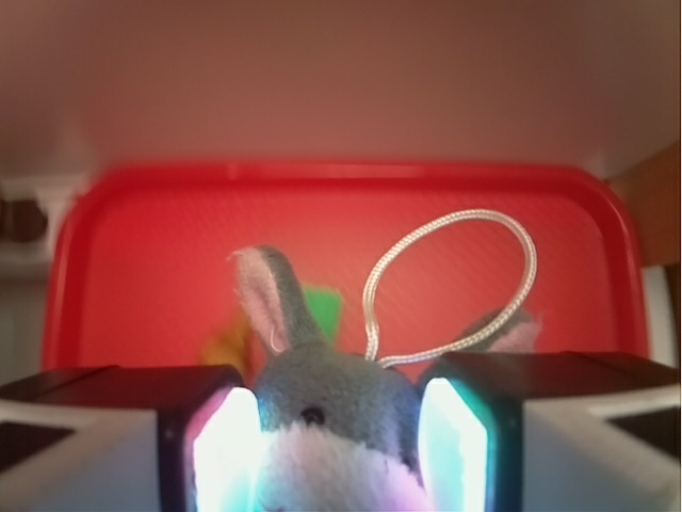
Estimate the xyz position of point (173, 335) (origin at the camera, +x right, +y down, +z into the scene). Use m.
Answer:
(-0.106, 0.052, 0.244)

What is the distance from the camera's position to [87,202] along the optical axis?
0.256 meters

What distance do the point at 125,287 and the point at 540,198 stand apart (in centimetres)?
32.7

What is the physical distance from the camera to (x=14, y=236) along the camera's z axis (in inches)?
10.52

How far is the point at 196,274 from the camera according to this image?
25.4cm

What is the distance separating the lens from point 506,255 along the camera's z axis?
0.264 metres

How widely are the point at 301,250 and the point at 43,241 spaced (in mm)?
210

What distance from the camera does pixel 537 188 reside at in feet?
0.890

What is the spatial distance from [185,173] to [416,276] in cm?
18.9

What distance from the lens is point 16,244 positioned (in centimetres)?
26.6

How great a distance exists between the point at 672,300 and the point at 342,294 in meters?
0.281

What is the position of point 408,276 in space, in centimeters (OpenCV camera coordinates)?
(6.2, 1.1, 25.8)

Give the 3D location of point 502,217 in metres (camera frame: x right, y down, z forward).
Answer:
(0.138, -0.034, 0.268)

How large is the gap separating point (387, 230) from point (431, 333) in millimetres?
81

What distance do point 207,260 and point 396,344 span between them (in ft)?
0.490

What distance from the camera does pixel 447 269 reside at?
0.260 metres

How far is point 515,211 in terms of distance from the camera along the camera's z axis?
0.890 feet

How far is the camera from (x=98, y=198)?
260mm
